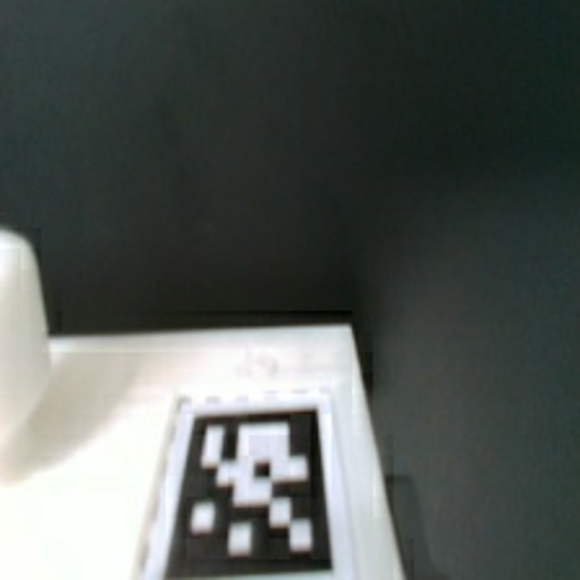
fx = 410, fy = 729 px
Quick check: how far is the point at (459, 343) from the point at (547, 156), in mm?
28

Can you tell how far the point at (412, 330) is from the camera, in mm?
93

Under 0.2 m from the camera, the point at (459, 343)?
yes

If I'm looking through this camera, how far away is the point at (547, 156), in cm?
8.5

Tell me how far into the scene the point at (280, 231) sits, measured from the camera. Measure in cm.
8.8

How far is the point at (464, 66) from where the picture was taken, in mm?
81

